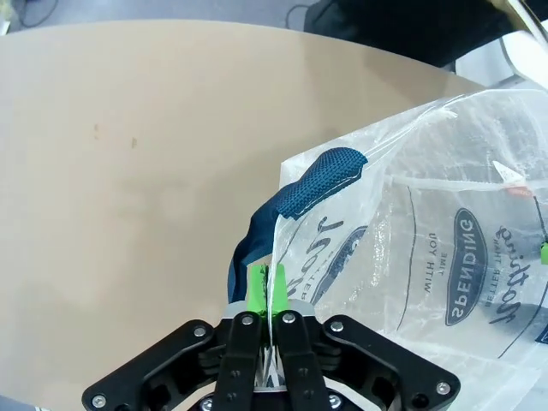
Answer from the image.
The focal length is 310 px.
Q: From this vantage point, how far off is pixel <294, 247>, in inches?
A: 6.0 in
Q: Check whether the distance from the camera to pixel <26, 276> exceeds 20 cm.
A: yes
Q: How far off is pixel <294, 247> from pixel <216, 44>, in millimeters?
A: 351 mm
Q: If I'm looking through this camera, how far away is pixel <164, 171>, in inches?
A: 14.6 in
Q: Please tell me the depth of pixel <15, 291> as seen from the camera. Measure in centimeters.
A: 31.8 cm
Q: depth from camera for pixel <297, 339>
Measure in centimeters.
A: 9.5 cm
